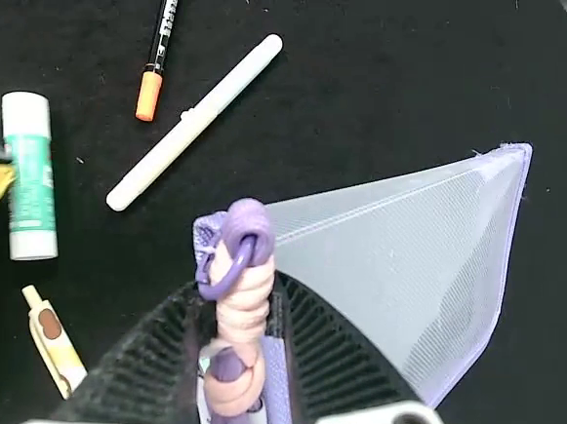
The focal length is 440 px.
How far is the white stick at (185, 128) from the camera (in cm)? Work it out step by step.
Real size ≈ 14.7 cm
Edge pixels: (110, 206), (276, 36)
Size in pixels = √((276 - 110)² + (206 - 36)²) = 238 px
Depth = focal length × real size / size in pixels = 440 × 14.7 / 238 = 27.2 cm
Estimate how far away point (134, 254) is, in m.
0.24
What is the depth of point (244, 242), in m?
0.11
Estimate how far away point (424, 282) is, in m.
0.25
